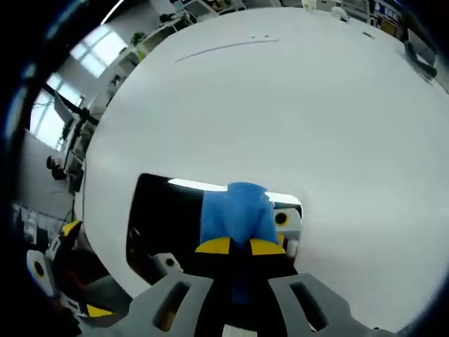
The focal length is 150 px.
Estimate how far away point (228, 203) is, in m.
0.113
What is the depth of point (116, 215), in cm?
20.5
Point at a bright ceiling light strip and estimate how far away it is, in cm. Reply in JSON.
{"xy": [275, 196], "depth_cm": 13.2}
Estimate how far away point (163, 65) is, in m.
0.352
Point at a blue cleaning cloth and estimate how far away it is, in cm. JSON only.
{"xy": [237, 213], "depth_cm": 10.7}
